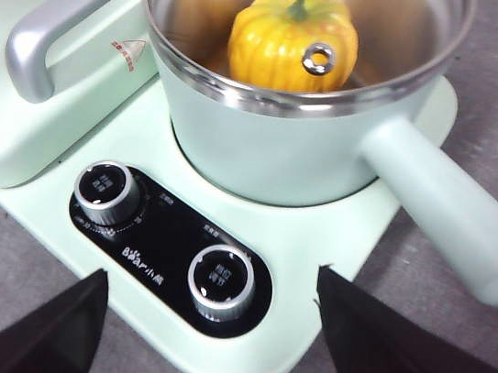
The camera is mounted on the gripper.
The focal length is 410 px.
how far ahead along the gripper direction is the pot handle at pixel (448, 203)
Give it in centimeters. Roughly 4.8 cm.
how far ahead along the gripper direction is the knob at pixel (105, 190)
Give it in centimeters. Roughly 10.9 cm.
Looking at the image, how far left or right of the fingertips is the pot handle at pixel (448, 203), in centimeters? About 9.4 cm right, I think.
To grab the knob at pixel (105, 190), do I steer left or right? The knob at pixel (105, 190)? left.
